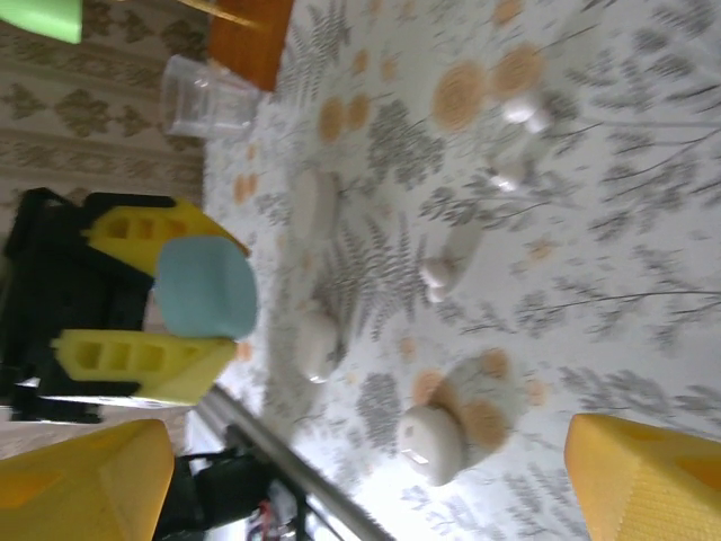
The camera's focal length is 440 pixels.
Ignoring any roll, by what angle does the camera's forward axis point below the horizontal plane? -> 37°
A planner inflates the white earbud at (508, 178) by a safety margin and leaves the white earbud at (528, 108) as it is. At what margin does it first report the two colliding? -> 1.6 centimeters
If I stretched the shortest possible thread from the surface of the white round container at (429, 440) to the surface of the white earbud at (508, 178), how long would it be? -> 13.5 centimeters
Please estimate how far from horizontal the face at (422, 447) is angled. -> 3°
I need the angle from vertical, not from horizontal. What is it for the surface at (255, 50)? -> 89°
